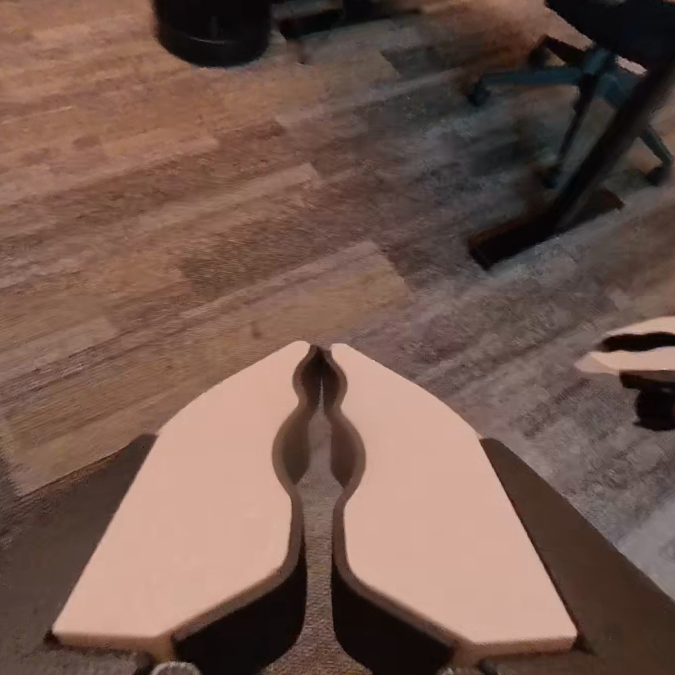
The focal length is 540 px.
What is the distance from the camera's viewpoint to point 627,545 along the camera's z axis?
1.150m

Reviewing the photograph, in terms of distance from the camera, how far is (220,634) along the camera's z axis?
0.062 metres

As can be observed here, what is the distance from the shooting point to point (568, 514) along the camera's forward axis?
0.079 m

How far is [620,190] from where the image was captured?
69.89 inches

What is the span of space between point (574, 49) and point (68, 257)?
5.436 feet

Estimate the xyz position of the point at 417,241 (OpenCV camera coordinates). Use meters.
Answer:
(0.219, -0.248, 1.520)

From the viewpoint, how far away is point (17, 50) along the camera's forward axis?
1.653m

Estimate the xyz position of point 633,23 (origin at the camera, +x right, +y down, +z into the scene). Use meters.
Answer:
(0.686, -0.713, 1.355)

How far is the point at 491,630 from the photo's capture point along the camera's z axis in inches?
2.43

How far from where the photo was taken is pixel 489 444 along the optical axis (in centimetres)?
9.3

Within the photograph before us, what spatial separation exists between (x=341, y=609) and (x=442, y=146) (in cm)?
181.1

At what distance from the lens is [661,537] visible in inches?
46.17

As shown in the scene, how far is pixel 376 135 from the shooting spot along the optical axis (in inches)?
67.78

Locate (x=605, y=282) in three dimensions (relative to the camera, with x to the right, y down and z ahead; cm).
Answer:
(74.8, -14.2, 155.8)
